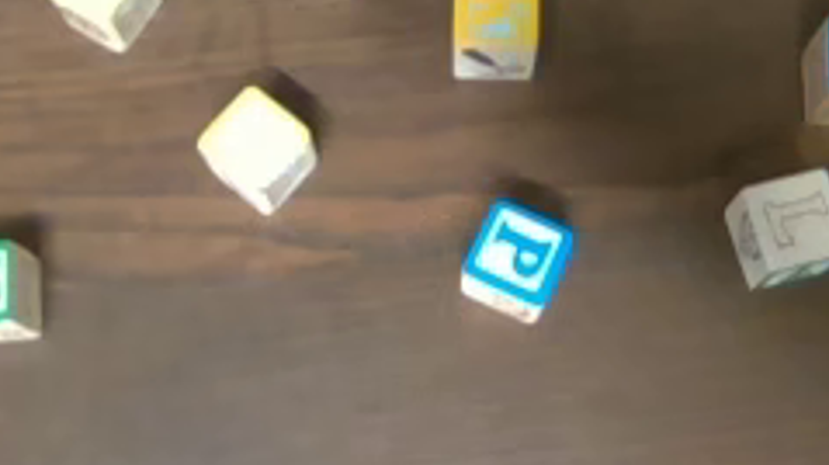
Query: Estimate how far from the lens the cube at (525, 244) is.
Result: Close to 38.4 centimeters.
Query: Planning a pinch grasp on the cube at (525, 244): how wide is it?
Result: Just about 3.1 centimeters.
